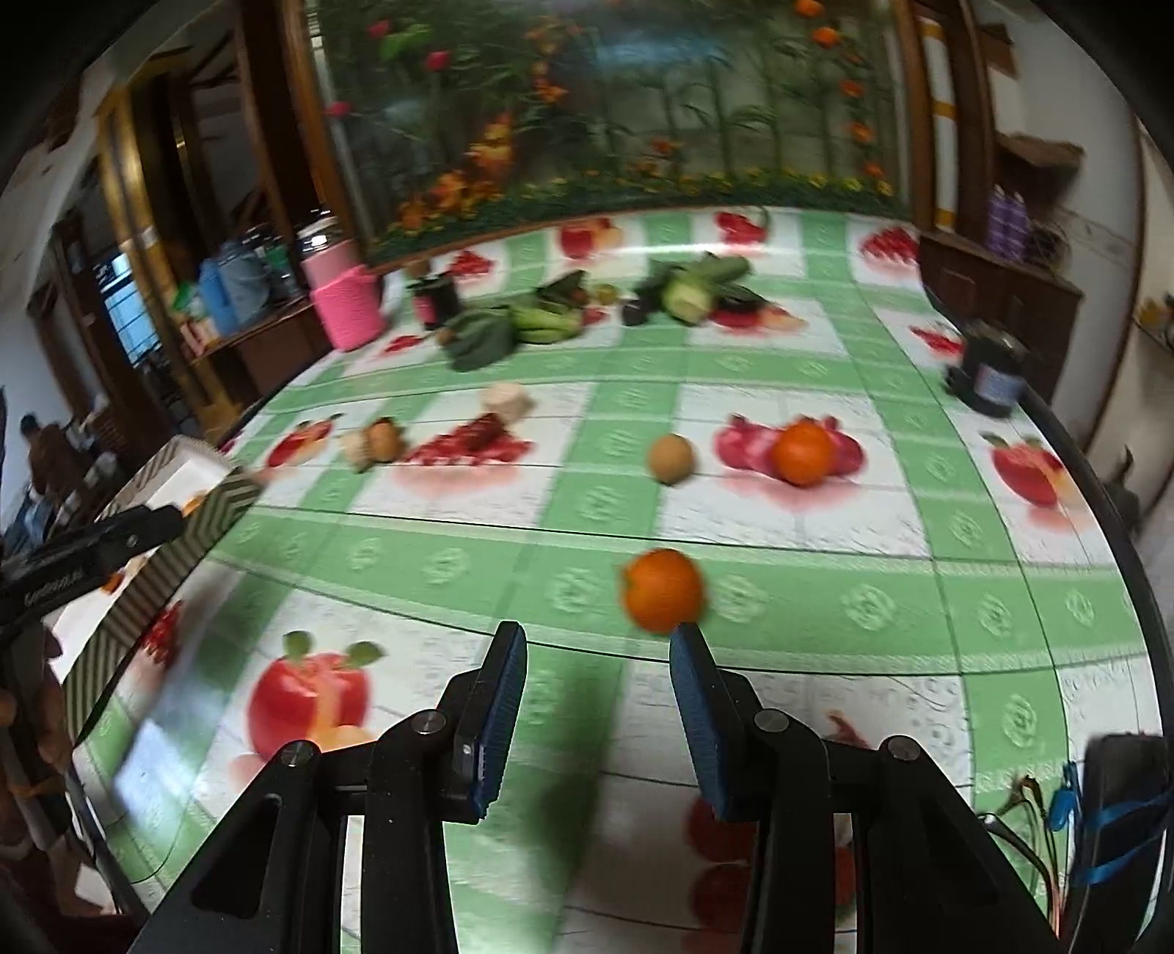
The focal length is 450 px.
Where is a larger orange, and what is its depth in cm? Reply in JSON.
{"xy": [662, 584], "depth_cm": 15.4}
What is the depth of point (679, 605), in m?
0.155
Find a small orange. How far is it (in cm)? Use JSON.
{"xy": [805, 448], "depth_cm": 19.9}
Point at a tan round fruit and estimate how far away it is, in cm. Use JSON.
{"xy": [670, 455], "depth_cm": 21.8}
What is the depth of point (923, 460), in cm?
21.1
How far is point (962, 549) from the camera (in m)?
0.166
